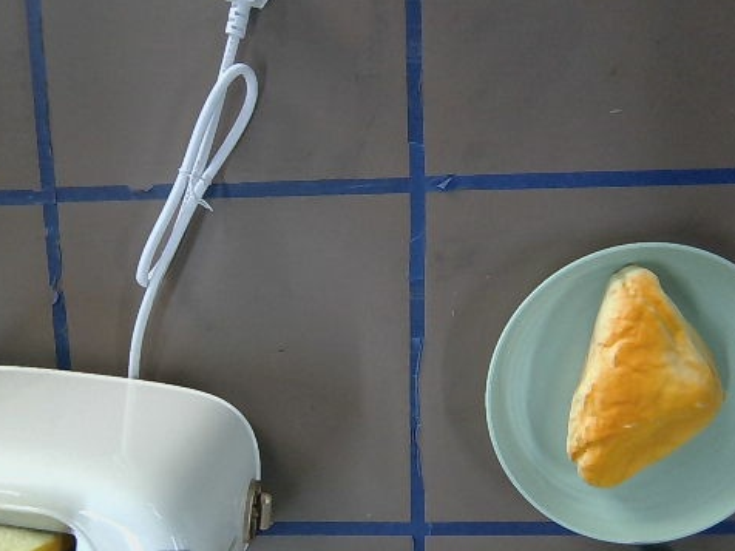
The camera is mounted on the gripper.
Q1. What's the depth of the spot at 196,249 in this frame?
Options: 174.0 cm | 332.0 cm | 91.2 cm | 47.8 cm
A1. 47.8 cm

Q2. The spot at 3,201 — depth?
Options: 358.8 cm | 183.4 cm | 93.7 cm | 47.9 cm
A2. 47.9 cm

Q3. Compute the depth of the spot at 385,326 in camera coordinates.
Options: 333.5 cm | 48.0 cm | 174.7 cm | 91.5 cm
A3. 48.0 cm

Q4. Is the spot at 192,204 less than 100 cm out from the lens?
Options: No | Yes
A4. Yes

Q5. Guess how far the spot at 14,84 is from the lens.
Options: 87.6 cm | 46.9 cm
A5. 46.9 cm

